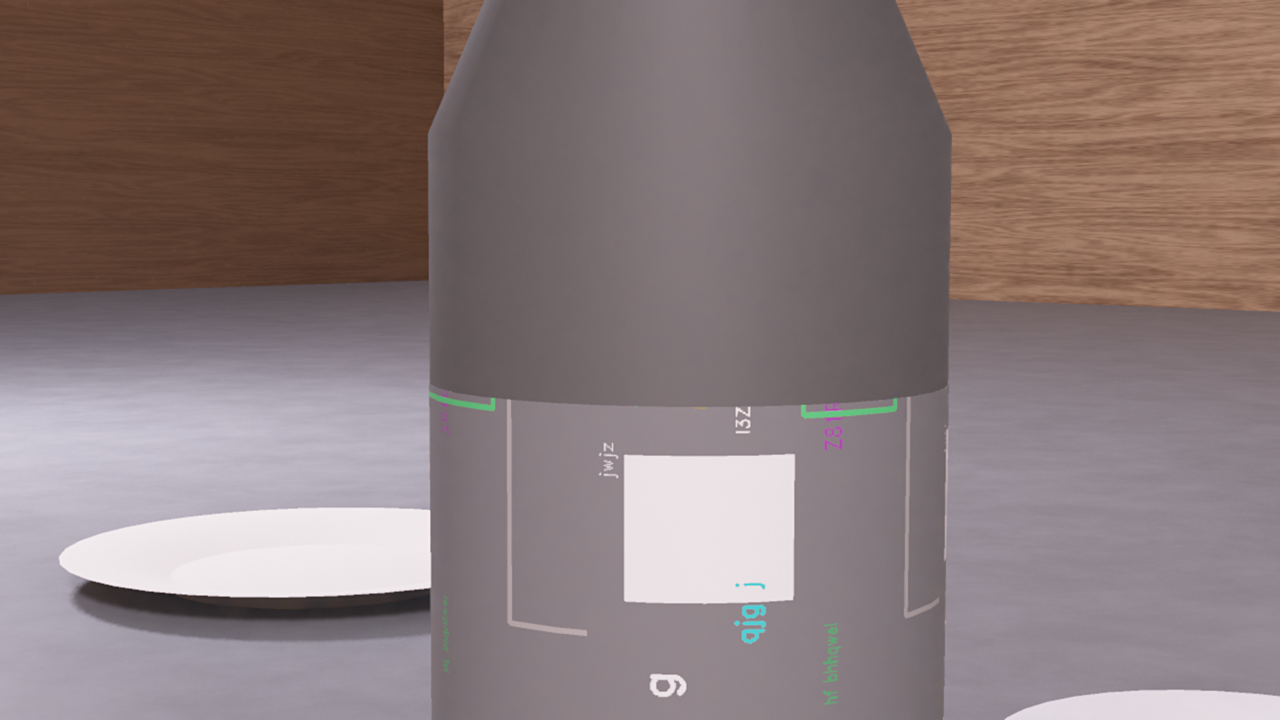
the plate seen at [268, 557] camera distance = 92 cm
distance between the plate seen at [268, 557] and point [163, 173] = 345 cm
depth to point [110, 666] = 72 cm
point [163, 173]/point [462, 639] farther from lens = Point [163, 173]
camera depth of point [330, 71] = 454 cm
